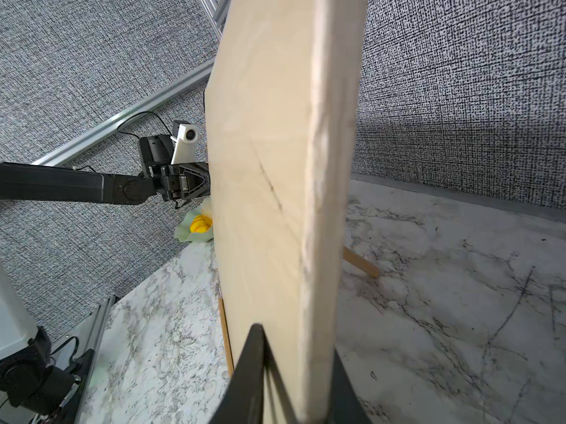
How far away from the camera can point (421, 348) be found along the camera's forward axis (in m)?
0.26

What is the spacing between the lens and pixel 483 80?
0.28 metres

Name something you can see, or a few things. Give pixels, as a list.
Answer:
- ledge bar (226,338)

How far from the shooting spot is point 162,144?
499mm

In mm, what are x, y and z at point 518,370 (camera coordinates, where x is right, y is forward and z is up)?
(211, 208, -132)

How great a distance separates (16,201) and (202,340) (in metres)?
0.66

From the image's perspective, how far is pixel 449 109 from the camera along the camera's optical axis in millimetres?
336

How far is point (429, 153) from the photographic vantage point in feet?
1.32

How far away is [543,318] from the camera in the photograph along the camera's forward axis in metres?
0.22

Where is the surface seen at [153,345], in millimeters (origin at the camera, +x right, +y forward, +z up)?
(-274, 522, -264)

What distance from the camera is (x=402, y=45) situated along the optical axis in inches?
13.17

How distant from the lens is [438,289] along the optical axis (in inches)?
11.61

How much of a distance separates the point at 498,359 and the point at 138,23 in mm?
979

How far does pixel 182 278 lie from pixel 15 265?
0.47 meters

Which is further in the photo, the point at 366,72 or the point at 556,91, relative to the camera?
the point at 366,72

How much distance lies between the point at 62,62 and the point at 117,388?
0.75 m

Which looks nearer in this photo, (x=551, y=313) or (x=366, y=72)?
(x=551, y=313)
